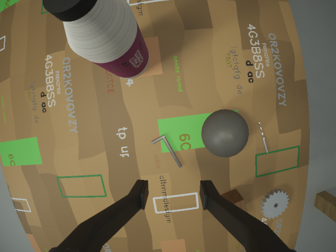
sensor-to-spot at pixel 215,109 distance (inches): 9.9
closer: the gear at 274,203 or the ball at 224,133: ball
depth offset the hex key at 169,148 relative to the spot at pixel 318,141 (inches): -34.1
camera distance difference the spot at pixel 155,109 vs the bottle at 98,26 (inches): 6.0
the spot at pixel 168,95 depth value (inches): 9.9
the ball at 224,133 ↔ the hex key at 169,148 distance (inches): 3.3
